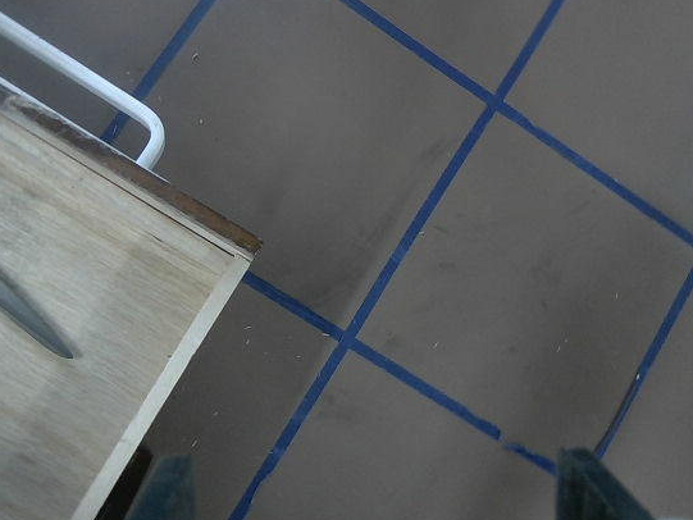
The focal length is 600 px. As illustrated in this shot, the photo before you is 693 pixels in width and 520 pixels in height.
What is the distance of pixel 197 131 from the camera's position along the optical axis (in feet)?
1.55

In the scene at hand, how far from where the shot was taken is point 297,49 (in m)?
0.49

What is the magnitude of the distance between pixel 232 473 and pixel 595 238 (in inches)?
14.38

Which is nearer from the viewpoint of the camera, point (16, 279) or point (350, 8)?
point (16, 279)

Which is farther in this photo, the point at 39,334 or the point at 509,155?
the point at 509,155

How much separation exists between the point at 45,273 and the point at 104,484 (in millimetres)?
120

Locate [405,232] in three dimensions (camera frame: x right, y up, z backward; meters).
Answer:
(0.049, 0.023, -0.499)

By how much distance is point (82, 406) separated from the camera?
32.2cm

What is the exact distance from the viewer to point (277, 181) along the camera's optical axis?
482 millimetres

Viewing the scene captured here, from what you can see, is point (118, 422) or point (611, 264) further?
point (611, 264)

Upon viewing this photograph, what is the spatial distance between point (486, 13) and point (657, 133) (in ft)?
0.62

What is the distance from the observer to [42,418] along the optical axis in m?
0.32

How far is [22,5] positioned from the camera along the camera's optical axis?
45.1 centimetres

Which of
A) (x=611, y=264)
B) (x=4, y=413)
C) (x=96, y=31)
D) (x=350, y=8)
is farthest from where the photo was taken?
(x=611, y=264)

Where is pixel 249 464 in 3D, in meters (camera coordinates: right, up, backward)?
(-0.078, -0.163, -0.475)

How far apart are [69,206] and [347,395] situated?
0.865 ft

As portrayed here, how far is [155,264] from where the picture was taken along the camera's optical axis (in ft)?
1.10

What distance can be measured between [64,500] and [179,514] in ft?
0.76

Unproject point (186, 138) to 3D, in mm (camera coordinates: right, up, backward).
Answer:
(-128, 97, -470)

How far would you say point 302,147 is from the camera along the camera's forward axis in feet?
1.59

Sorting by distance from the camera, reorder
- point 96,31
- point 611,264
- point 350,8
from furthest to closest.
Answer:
point 611,264 > point 350,8 > point 96,31

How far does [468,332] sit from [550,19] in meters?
0.28

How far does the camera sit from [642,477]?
1.748 feet
